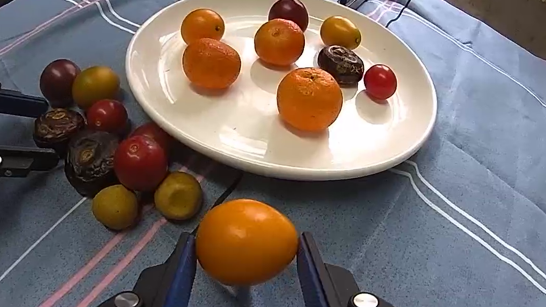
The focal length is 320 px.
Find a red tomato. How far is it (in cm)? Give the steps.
Pixel: (140, 161)
Edge pixels: (140, 136), (140, 191)
Size in the image = 191 - 136 = 55 px
Real size ≈ 3.0 cm
Distance from the camera = focal length · real size / size in the image = 320 · 3.0 / 55 = 17.5 cm
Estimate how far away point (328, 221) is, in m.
0.187
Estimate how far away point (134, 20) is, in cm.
33.3
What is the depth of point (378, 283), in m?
0.162
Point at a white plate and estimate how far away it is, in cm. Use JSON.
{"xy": [238, 128], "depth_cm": 22.2}
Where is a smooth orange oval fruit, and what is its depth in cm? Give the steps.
Pixel: (246, 241)
Edge pixels: (195, 242), (297, 242)
Size in the image = 297 - 195 = 102 px
Real size ≈ 3.8 cm
Distance from the camera = focal length · real size / size in the image = 320 · 3.8 / 102 = 11.9 cm
